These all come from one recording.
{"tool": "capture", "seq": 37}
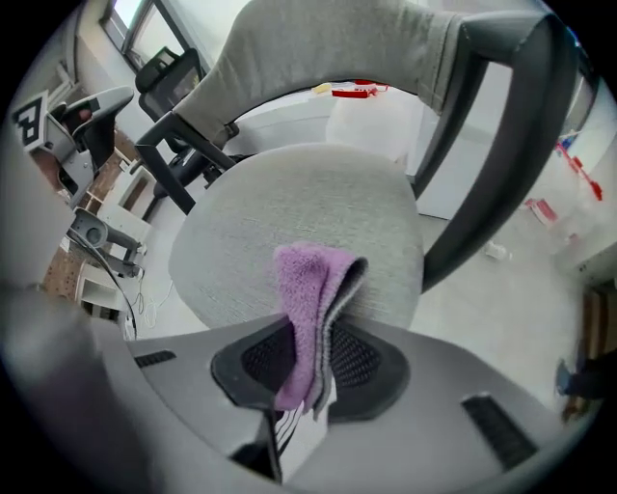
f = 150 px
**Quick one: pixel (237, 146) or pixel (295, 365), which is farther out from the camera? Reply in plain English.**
The farther one is pixel (237, 146).

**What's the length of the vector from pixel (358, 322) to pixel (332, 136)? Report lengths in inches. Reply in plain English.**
20.4 in

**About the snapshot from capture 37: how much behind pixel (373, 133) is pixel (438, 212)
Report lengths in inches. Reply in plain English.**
5.4 in.

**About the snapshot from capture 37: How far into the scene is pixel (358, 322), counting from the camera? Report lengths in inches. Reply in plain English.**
It's 3.3 in away.

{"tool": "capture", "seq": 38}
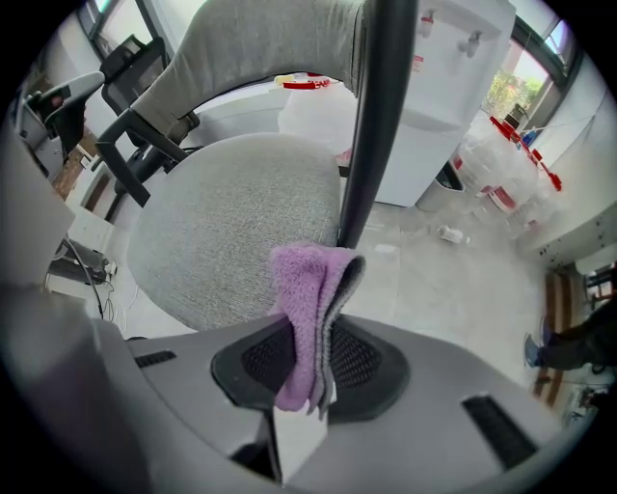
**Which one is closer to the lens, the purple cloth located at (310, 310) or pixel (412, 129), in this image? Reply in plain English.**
The purple cloth located at (310, 310) is closer to the camera.

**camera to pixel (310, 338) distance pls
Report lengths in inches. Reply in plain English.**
Roughly 3.5 in.

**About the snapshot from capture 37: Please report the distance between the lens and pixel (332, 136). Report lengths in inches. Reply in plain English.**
Its depth is about 16.3 in.

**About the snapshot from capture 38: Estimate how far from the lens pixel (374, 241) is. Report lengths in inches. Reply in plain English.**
Approximately 22.2 in.

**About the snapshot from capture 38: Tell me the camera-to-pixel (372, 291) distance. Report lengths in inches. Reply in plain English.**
It's roughly 19.4 in from the lens.

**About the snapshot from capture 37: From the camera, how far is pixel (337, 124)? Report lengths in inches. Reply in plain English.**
Close to 15.0 in.

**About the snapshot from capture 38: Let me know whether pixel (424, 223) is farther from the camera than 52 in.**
no

